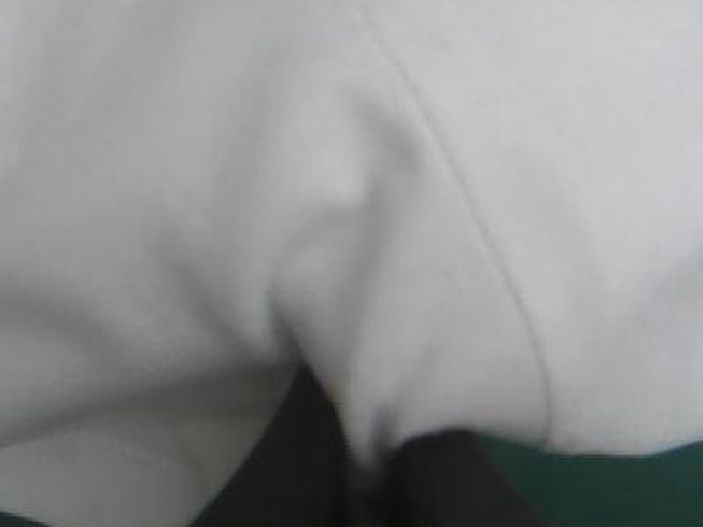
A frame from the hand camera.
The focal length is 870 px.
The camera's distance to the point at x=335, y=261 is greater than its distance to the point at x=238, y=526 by 1 in.
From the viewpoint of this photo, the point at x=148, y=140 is 4 in away.
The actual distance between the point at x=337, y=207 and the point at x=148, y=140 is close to 1 in.
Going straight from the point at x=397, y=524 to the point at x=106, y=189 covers 2 in.
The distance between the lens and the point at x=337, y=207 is 4 in.
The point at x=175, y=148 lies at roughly 4 in from the camera.
